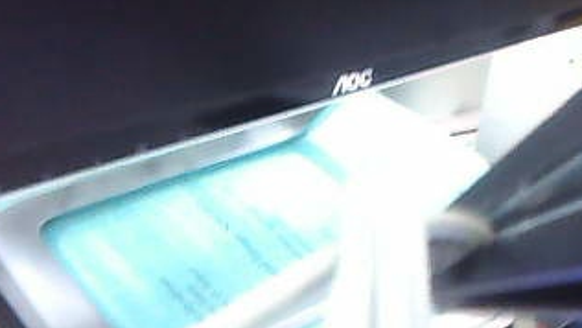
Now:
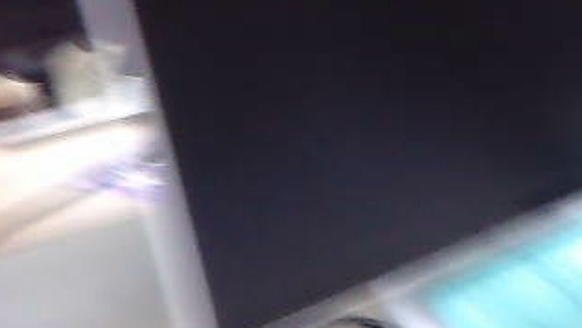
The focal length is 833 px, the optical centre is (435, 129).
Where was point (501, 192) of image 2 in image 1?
[146, 97]
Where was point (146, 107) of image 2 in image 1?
out of view
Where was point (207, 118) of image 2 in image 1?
out of view
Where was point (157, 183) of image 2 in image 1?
out of view
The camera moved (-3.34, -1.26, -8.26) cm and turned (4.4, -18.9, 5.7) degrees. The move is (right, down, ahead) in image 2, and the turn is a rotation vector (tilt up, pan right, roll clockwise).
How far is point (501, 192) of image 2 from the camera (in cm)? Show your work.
Same point in image 1: (146, 97)
Lens distortion: small
Corrected for the turn = (146, 97) rotated by (-4.4, 18.9, -5.7) degrees = (433, 175)
Parallax in x = 433 - 501 = -68 px
Pixels from centre = 433 - 435 = -2 px
Depth = (focal length · move right - pixels from centre · move ahead) / parallax = (833 · (-3.34) - (-2) · (-8.26)) / (-68) = (-2782.22 - 16.52) / (-68) = -2798.74 / (-68) = 41.2 cm
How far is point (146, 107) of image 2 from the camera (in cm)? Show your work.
Same point in image 1: out of view, so can't triangulate
Depth by eye ≈ 30.4 cm
